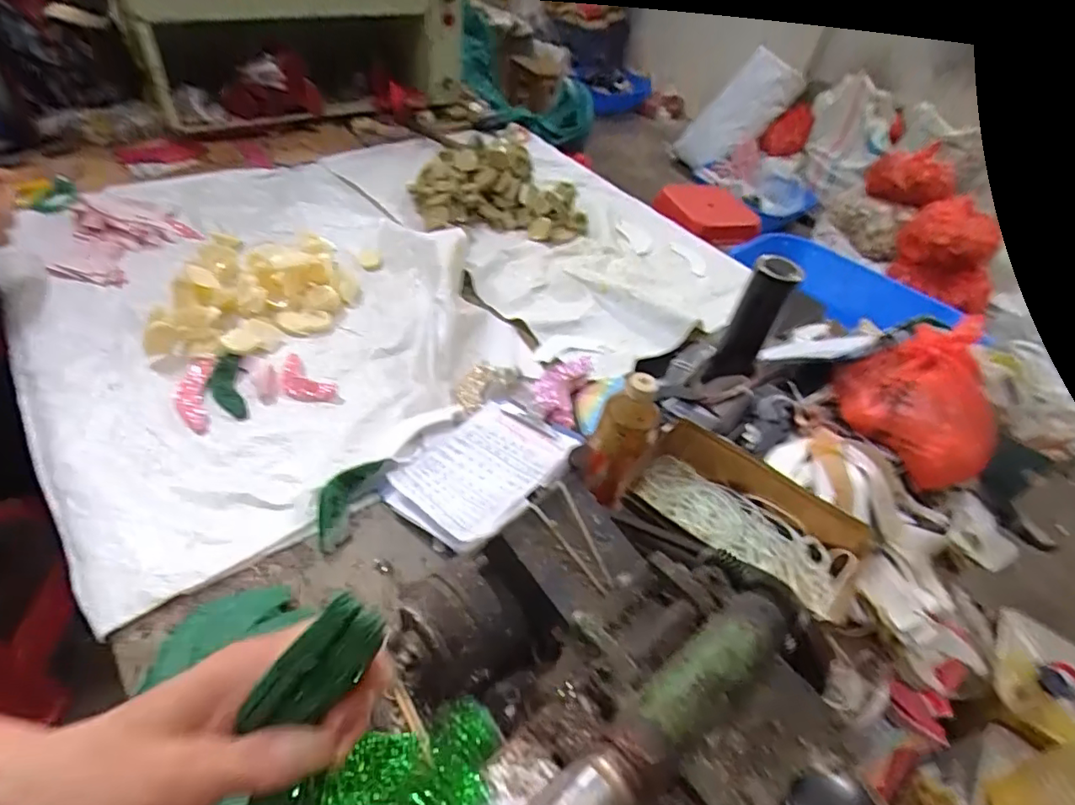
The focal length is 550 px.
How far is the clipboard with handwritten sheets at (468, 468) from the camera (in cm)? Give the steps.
Opposite edges: (417, 526), (544, 425)
Physical size: about 19.6 cm
Size in pixels = sqrt((544 - 417)^2 + (526 - 425)^2) = 162 px
Distance = focal length * physical size / size in pixels = 550 * 19.6 / 162 = 66.5 cm
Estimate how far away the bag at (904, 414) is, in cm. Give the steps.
Opposite edges: (921, 323), (921, 492)
Physical size: about 22.6 cm
Size in pixels = 492 - 323 = 169 px
Distance = focal length * physical size / size in pixels = 550 * 22.6 / 169 = 73.6 cm
